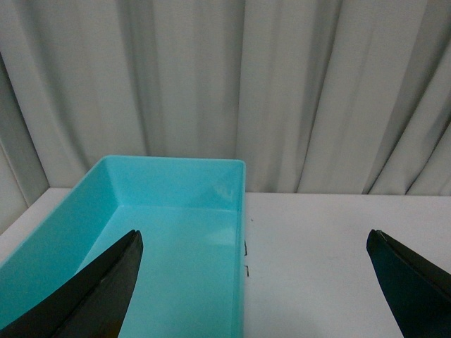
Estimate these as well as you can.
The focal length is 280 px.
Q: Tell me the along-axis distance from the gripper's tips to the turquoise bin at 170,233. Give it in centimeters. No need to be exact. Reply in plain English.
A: The remaining forward travel before the fingers are even with the turquoise bin at 170,233 is 27 cm.
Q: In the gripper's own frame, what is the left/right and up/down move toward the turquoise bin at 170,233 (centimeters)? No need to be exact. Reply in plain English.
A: To center the turquoise bin at 170,233 on the tool axis, the gripper moves 10 cm to the left and 24 cm down.
